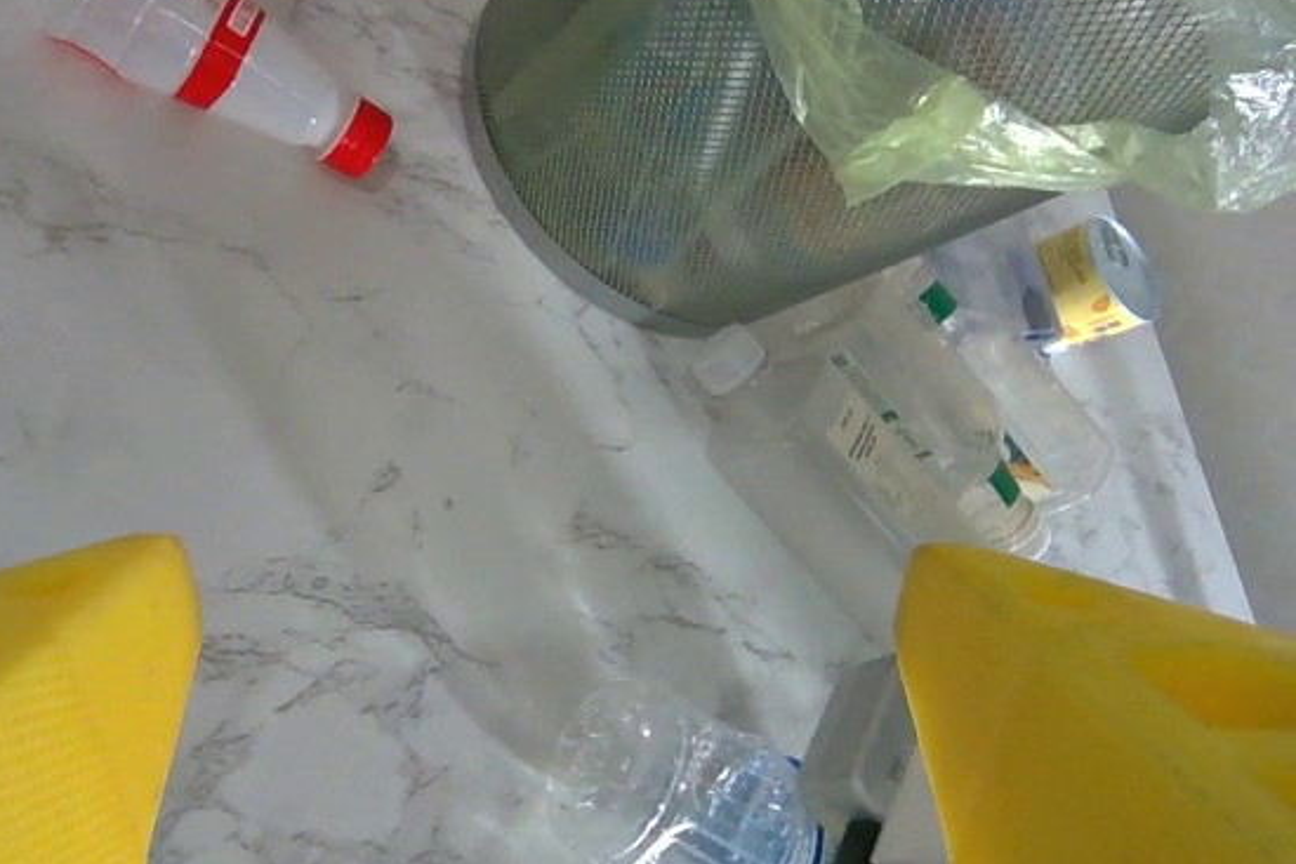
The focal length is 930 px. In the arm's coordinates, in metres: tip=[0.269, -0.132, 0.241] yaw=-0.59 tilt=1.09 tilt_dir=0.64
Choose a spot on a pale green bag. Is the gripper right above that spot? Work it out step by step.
Pale green bag: at (967, 92)
Going straight down, the gripper lands at: (130, 697)
Error right in the image ≈ 0.153 m
Error up in the image ≈ 0.151 m
Image right, in the arm's axes = (cos(yaw), sin(yaw)) = (cos(-0.59), sin(-0.59)) = (0.831, -0.556)
Image up, in the arm's axes = (-sin(yaw), cos(yaw)) = (0.556, 0.831)
Move = error right · image right + error up · image up = 0.153 · (0.831, -0.556) + 0.151 · (0.556, 0.831) = (0.211, 0.040) m
New position = tip + move = (0.269, -0.132) + (0.211, 0.040) = (0.480, -0.092) m
Length of the move = √(0.211² + 0.040²) = 0.215 m
Lined up (within 0.02 m)? 0.215 ≥ 0.02, so no
